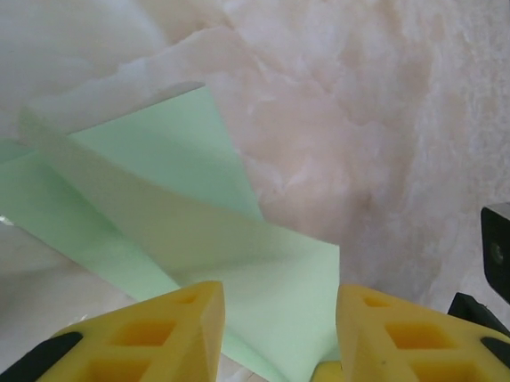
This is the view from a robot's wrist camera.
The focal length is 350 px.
I need to point straight at the thin pale mint-green paper sheet at pixel column 149, row 177. How much left/right, how much up/down?
A) right: 4.5 cm, up: 1.8 cm
B) left: 4.5 cm, up: 1.8 cm
B) left: 4.5 cm, up: 1.8 cm
How far should the end effector advance along its axis to be level with the thin pale mint-green paper sheet at pixel column 149, row 177?
A) 3.6 cm
B) 2.1 cm
C) 0.7 cm
D) 1.2 cm
A) 3.6 cm
